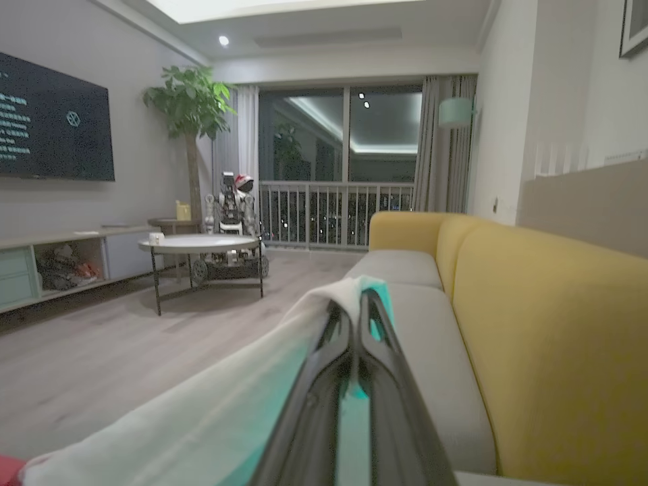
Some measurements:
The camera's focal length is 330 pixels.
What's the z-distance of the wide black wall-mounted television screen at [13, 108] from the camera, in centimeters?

192.6 cm

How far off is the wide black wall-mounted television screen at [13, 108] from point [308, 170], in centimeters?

232.9 cm

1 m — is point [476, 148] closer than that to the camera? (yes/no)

no

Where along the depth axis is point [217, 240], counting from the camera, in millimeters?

2270 mm

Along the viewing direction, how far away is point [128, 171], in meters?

2.770 m

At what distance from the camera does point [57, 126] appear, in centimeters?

217.4 cm

